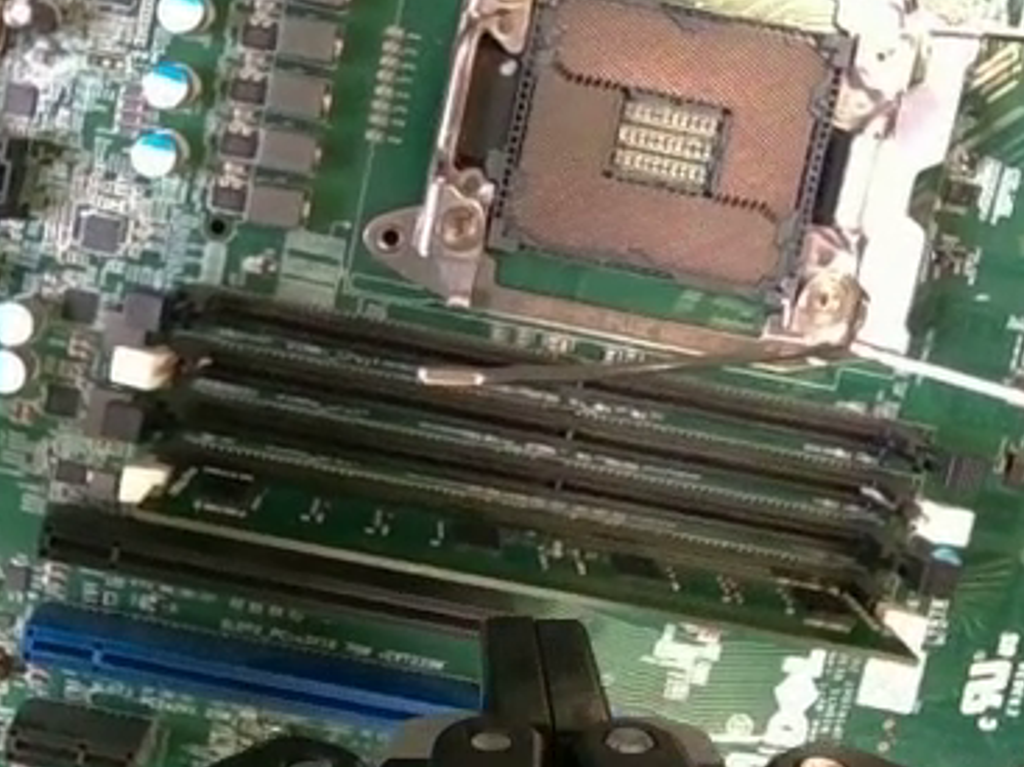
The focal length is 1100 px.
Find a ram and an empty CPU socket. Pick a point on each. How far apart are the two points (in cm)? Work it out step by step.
Ram: pixel (668, 589), depth ≈ 19.6 cm
Empty CPU socket: pixel (654, 135), depth ≈ 20.8 cm
Gap across the image ≈ 8.2 cm
Depth gap = 20.8 - 19.6 = 1.2 cm
Straight-line distance = √(gap across the image² + depth gap²) = √(8.2² + 1.2²) = 8.3 cm
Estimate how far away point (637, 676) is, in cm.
21.8
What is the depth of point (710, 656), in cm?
21.8
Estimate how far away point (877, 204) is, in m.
0.202
